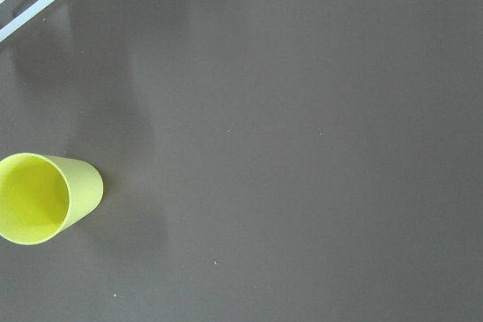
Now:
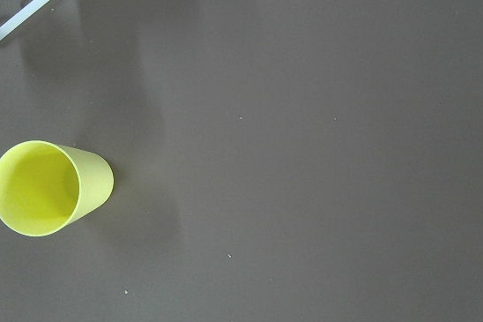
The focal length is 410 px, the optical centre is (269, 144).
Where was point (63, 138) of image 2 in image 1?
[54, 145]
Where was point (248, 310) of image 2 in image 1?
[232, 315]
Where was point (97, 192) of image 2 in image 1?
[87, 200]
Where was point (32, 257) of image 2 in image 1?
[23, 261]
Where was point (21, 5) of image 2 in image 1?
[13, 15]
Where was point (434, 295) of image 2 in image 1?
[410, 302]
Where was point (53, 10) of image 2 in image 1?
[45, 19]
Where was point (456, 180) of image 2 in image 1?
[434, 193]
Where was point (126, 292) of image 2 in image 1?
[115, 295]
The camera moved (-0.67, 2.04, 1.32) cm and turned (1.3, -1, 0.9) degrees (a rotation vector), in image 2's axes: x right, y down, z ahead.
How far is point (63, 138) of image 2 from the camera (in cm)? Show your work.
Match in image 1: (54, 145)
Lens distortion: small
Corrected for the turn = (54, 145) rotated by (-1.3, 1, -0.9) degrees = (63, 158)
Parallax in y = 158 - 138 = 20 px
Pixels from centre = 158 - 144 = 14 px
Depth = (focal length · move down - pixels from centre · move ahead) / parallax = (410 · 2.04 - 14 · 1.32) / 20 = (836.4 - 18.48) / 20 = 817.92 / 20 = 40.9 cm
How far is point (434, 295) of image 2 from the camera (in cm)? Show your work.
Match in image 1: (410, 302)
Lens distortion: small
Corrected for the turn = (410, 302) rotated by (-1.3, 1, -0.9) degrees = (422, 311)
Parallax in y = 311 - 295 = 16 px
Pixels from centre = 311 - 144 = 167 px
Depth = (focal length · move down - pixels from centre · move ahead) / parallax = (410 · 2.04 - 167 · 1.32) / 16 = (836.4 - 220.44) / 16 = 615.96 / 16 = 38.5 cm
